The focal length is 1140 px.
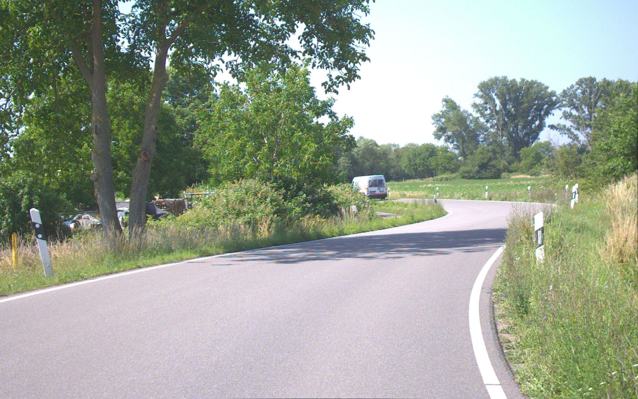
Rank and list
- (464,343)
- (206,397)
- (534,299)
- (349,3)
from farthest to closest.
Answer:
(349,3), (534,299), (464,343), (206,397)

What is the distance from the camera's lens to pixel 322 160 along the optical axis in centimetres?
5131

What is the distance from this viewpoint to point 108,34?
2639cm

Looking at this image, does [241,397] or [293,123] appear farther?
[293,123]

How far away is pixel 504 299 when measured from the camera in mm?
14489

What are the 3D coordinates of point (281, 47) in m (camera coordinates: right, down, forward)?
(-0.90, -3.73, 28.88)

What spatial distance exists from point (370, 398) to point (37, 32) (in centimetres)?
1925

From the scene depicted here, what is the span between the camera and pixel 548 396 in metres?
8.15

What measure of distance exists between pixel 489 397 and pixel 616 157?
2205 inches

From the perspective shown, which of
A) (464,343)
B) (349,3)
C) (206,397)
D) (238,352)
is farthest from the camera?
(349,3)

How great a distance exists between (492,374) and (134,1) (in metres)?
23.8

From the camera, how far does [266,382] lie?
8.66 m

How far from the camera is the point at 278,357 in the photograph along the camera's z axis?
32.2 feet

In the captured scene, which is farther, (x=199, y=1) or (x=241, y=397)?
(x=199, y=1)

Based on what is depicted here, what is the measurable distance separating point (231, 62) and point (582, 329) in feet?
79.5

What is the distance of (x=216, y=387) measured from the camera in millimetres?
8321

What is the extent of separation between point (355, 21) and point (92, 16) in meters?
6.73

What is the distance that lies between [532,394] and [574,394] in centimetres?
114

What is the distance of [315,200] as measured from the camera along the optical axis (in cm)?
5271

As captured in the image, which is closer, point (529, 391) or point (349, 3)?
point (529, 391)

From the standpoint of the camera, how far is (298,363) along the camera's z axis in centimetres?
950

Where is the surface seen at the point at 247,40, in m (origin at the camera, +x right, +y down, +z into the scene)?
(-1.91, -4.19, 31.08)

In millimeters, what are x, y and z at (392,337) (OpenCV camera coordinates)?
(737, 1379, 11096)
